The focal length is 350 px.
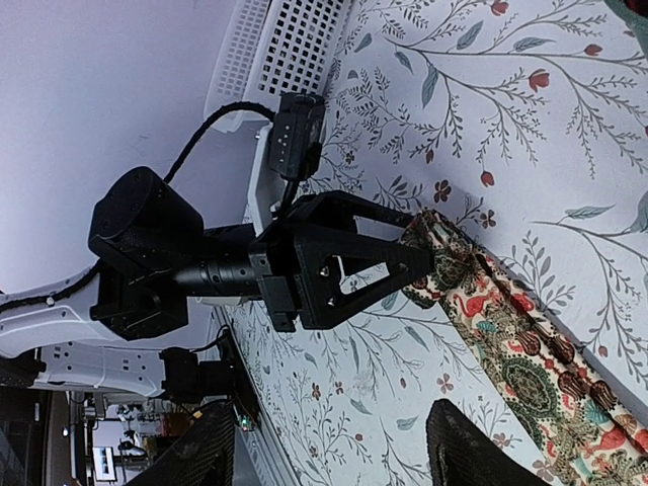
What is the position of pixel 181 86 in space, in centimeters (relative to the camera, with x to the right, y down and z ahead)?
(-24.6, -26.4, 51.8)

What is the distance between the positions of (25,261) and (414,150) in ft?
2.346

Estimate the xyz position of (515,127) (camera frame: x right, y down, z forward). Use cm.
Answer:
(12.0, -7.1, 18.7)

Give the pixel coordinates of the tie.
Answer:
(516,354)

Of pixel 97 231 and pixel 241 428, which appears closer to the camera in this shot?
pixel 97 231

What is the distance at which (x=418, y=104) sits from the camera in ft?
0.861

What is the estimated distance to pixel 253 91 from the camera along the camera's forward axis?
324 millimetres

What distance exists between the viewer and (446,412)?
80 millimetres

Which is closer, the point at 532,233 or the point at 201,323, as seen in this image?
the point at 532,233

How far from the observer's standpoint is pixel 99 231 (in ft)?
0.645

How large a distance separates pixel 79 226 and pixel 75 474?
2.170 feet

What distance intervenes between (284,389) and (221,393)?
0.177 meters

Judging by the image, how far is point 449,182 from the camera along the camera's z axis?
0.233 m

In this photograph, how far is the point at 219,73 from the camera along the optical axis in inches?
20.04

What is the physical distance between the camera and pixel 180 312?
0.268 meters

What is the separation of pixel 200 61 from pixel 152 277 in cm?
43.8

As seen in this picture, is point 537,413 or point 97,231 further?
point 97,231

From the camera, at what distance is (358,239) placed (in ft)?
0.651
